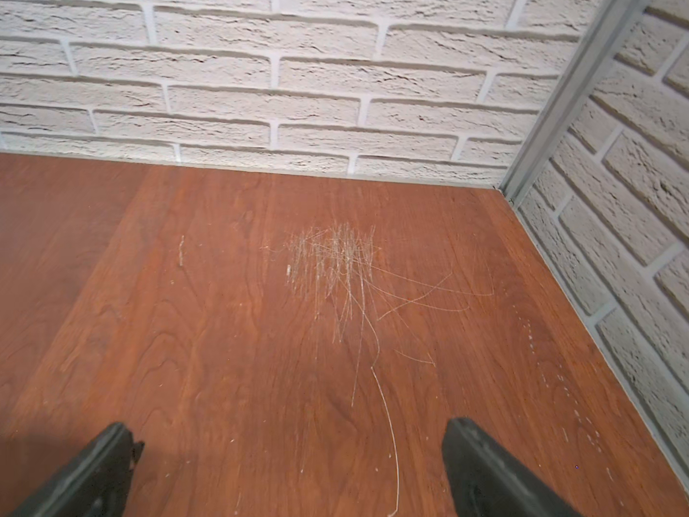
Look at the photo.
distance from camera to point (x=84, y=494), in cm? 6.3 centimeters
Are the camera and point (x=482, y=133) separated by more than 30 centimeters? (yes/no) Yes
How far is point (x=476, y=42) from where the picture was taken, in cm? 49.7 centimeters
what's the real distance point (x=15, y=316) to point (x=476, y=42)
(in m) 0.667 meters
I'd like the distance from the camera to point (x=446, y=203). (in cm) 56.6 centimeters
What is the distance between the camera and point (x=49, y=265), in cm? 34.3 centimeters
